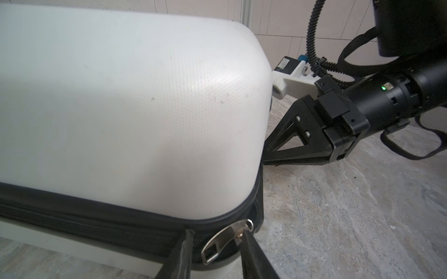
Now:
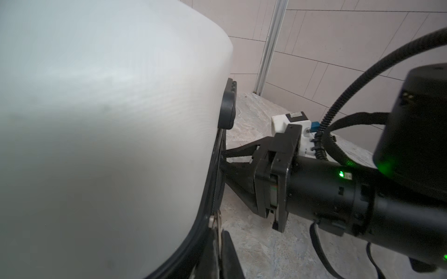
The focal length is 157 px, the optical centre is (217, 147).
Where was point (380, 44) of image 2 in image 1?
[345, 10]
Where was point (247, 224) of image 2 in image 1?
[270, 191]
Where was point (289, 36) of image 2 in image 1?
[261, 17]
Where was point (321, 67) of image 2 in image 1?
[296, 41]
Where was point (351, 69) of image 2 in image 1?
[323, 38]
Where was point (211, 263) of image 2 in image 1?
on the gripper
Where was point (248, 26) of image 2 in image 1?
[221, 15]
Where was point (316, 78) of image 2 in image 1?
[293, 52]
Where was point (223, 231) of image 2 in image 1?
on the gripper
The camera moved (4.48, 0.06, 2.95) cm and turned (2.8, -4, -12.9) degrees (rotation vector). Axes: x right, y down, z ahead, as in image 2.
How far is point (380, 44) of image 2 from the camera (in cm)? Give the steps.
Same point in image 1: (345, 10)
Lens distortion: small, but non-square pixels can throw off triangulation
Depth by eye ≈ 44.8 cm
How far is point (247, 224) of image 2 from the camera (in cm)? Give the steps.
Same point in image 1: (270, 191)
Lens distortion: small, but non-square pixels can throw off triangulation
Depth by eye ≈ 21.8 cm
